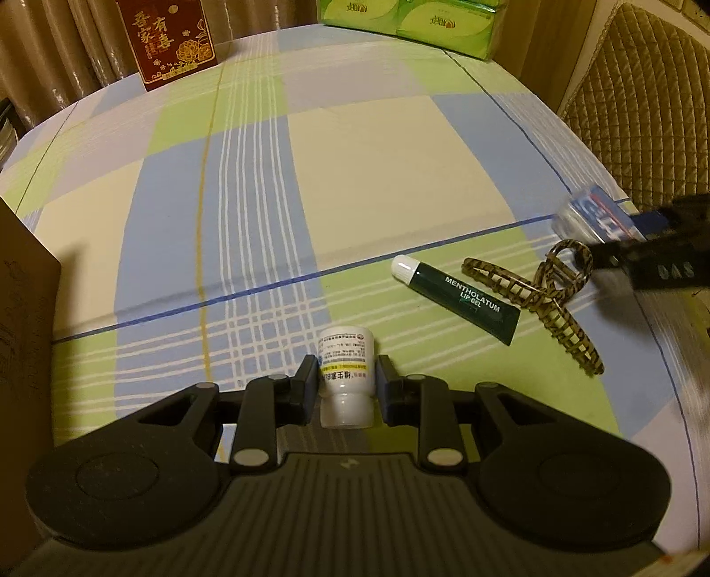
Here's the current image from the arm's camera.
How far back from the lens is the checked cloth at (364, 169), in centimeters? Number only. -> 25.0
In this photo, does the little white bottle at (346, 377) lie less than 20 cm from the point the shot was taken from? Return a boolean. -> true
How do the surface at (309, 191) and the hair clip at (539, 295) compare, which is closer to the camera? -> hair clip at (539, 295)
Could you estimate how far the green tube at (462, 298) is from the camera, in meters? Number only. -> 0.185
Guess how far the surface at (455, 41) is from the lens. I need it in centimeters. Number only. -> 35.2
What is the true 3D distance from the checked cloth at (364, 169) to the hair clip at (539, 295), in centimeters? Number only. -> 16.0
